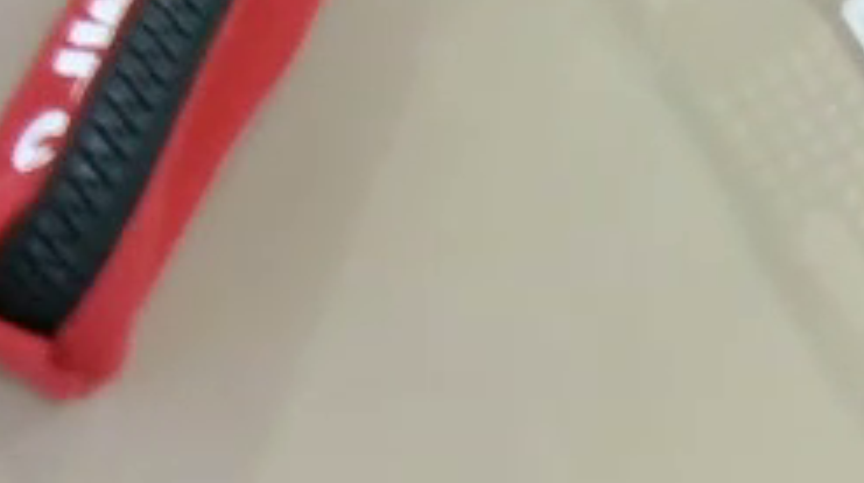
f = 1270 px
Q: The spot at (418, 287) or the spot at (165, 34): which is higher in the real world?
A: The spot at (165, 34).
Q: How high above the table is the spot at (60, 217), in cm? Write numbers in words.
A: Ten centimetres.
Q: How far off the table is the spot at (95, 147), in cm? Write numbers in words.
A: Eleven centimetres.
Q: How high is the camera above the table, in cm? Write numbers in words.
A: Forty-three centimetres.
